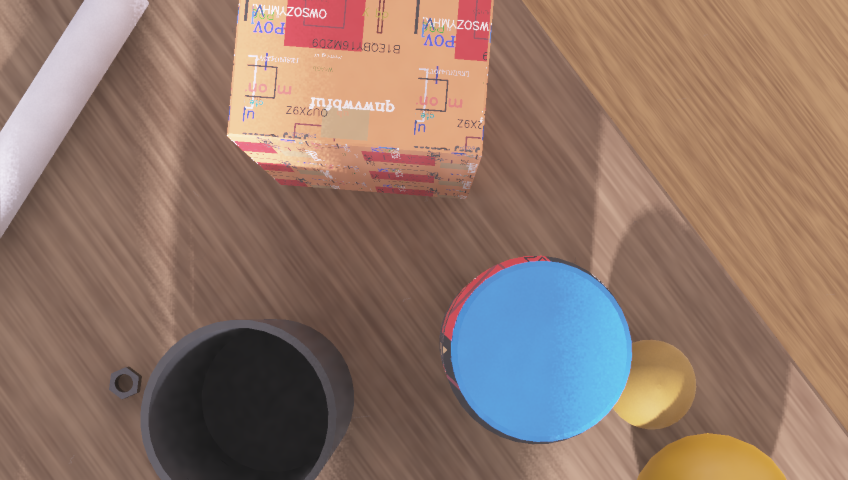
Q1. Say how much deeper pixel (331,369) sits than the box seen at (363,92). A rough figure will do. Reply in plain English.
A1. Pixel (331,369) sits 7 cm further back.

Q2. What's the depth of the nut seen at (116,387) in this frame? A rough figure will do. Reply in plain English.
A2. About 56 cm.

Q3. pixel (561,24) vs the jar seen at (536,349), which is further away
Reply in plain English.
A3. That's pixel (561,24).

